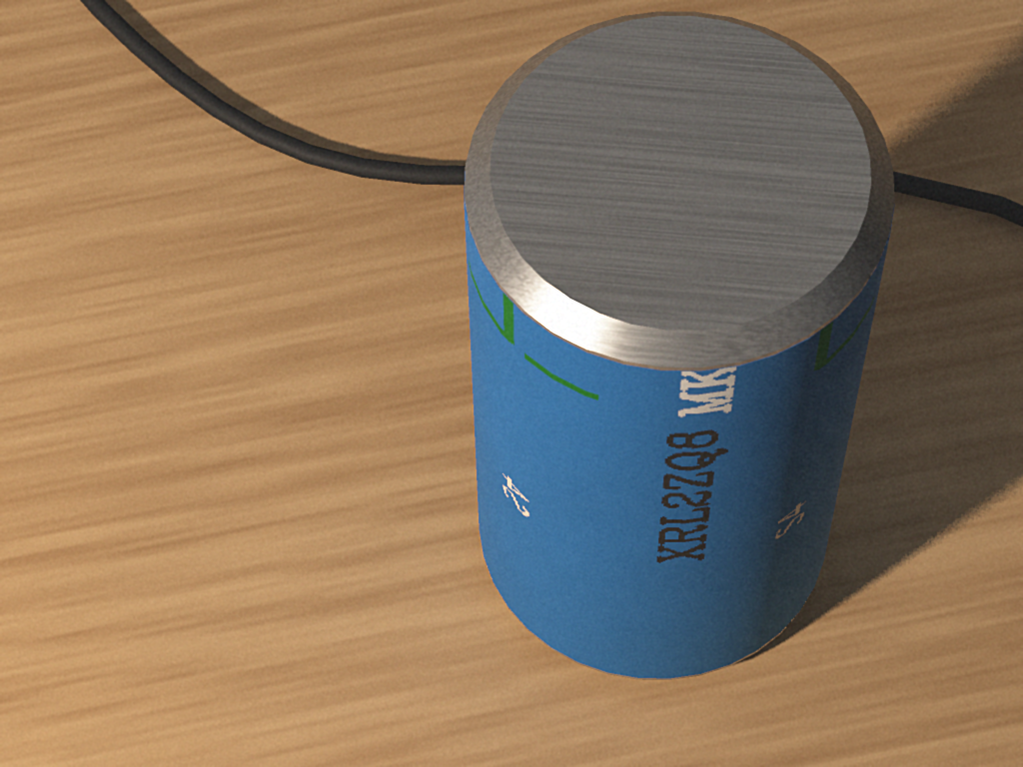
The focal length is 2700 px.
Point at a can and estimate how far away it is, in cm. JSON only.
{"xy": [668, 334], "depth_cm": 39.6}
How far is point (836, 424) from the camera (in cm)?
44.1
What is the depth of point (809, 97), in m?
0.417
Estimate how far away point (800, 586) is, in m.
0.490
